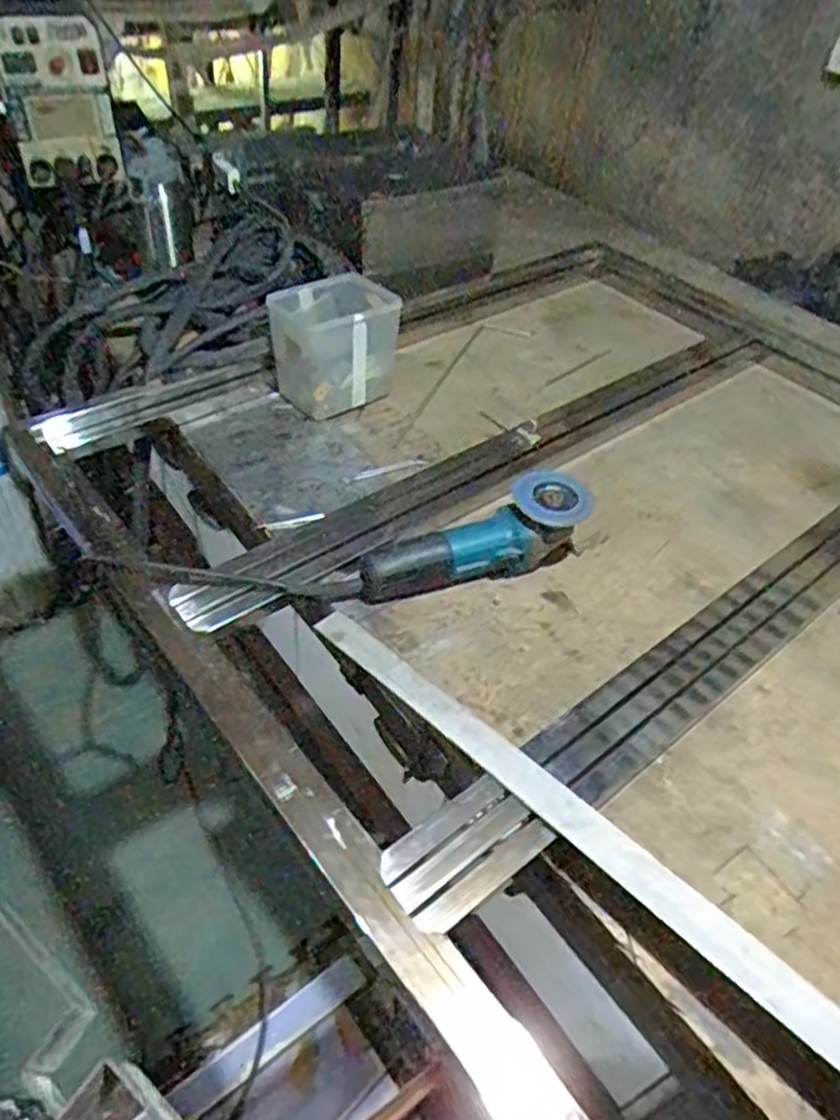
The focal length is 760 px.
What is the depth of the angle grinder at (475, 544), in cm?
91.3
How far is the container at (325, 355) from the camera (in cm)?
114.5
